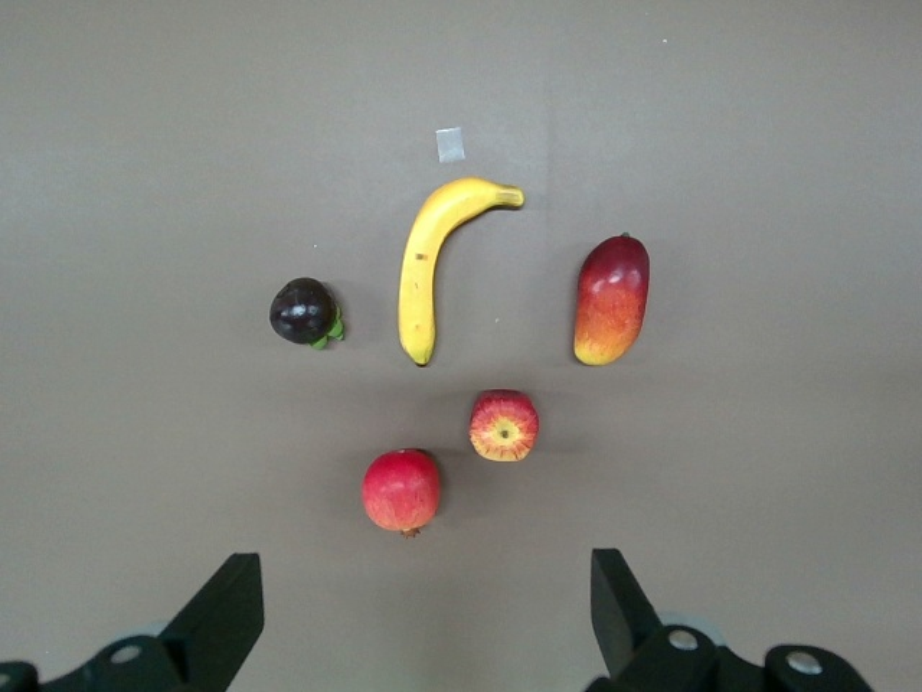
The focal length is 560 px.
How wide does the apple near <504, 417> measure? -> Just about 6.3 centimetres.
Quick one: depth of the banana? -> Roughly 50.6 centimetres.
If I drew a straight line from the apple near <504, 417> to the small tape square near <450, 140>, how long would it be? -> Just about 26.5 centimetres.
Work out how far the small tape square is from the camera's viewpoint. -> I'd estimate 52.6 centimetres.
